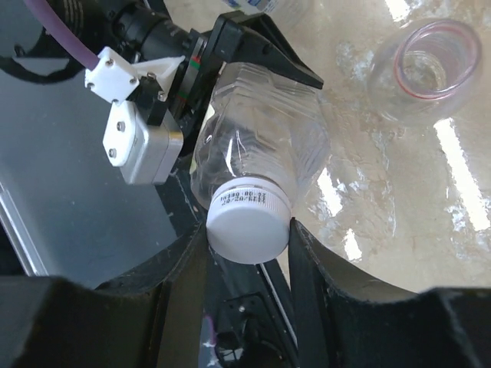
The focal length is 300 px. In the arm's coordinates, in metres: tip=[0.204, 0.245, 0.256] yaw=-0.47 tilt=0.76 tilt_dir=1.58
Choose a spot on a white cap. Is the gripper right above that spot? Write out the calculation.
White cap: at (249, 214)
Spot straight below the gripper: (248, 224)
Offset right in the picture ≈ 0.006 m
Offset up in the picture ≈ 0.010 m
Picture right, in the arm's axes = (cos(yaw), sin(yaw)) = (cos(-0.47), sin(-0.47)) = (0.892, -0.453)
Picture up, in the arm's axes = (-sin(yaw), cos(yaw)) = (0.453, 0.892)
Move = offset right · picture right + offset up · picture up = 0.006 · (0.892, -0.453) + 0.010 · (0.453, 0.892) = (0.010, 0.006) m
Target = tip + move = (0.204, 0.245) + (0.010, 0.006) = (0.214, 0.251) m
Length of the move = √(0.010² + 0.006²) = 0.012 m
Lined up (within 0.02 m)? 0.012 < 0.02, so yes
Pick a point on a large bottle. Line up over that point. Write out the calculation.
Large bottle: at (261, 151)
Spot straight below the gripper: (248, 224)
Offset right in the picture ≈ -0.002 m
Offset up in the picture ≈ 0.035 m
Picture right, in the arm's axes = (cos(yaw), sin(yaw)) = (cos(-0.47), sin(-0.47)) = (0.892, -0.453)
Picture up, in the arm's axes = (-sin(yaw), cos(yaw)) = (0.453, 0.892)
Move = offset right · picture right + offset up · picture up = -0.002 · (0.892, -0.453) + 0.035 · (0.453, 0.892) = (0.014, 0.032) m
Target = tip + move = (0.204, 0.245) + (0.014, 0.032) = (0.218, 0.277) m
Length of the move = √(0.014² + 0.032²) = 0.035 m
Lined up before moving (within 0.02 m)? 0.035 ≥ 0.02, so no
